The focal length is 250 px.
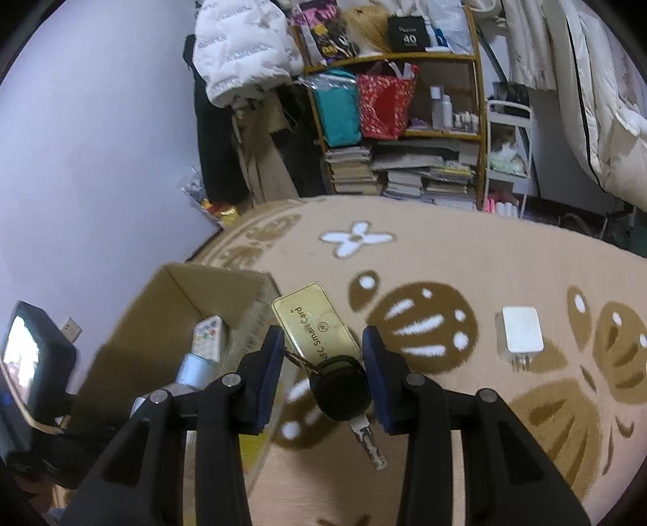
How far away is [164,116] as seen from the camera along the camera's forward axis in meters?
0.825

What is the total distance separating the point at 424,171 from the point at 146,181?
48.16 inches

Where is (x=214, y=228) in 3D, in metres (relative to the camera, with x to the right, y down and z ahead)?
(-0.601, -0.216, 1.279)

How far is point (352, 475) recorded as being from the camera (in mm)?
150

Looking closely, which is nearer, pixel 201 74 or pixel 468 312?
pixel 468 312

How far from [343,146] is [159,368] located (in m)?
1.006

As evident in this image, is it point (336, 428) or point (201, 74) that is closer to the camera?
point (336, 428)

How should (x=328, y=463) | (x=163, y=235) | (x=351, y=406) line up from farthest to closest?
(x=163, y=235) > (x=328, y=463) > (x=351, y=406)

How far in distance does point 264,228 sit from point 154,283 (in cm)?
29.3

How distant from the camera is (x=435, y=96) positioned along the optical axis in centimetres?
73.1

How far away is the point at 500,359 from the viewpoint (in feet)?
0.612

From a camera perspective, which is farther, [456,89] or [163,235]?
[163,235]

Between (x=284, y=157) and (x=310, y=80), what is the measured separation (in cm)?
37.8

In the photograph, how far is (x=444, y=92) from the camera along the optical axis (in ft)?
2.600

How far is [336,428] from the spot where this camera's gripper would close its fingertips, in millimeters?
117

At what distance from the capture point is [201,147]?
0.892 meters

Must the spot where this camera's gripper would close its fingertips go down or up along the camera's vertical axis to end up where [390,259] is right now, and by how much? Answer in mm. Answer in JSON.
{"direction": "up", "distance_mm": 47}

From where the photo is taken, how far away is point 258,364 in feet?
0.279

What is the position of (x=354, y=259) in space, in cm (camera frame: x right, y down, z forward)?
(4.1, -1.2, 33.5)

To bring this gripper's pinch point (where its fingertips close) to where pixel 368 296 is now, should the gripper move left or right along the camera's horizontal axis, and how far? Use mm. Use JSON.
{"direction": "right", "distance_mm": 50}

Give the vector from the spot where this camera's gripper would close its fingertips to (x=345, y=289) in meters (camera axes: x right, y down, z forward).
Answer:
(0.025, -0.011, 0.166)

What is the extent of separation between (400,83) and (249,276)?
0.854m

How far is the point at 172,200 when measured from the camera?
1.004 metres

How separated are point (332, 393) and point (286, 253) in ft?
0.982

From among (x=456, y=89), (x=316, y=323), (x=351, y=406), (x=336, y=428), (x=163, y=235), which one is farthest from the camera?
(x=163, y=235)

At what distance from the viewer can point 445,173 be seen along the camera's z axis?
894mm

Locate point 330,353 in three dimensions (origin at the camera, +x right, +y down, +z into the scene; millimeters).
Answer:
(3, 42, 116)
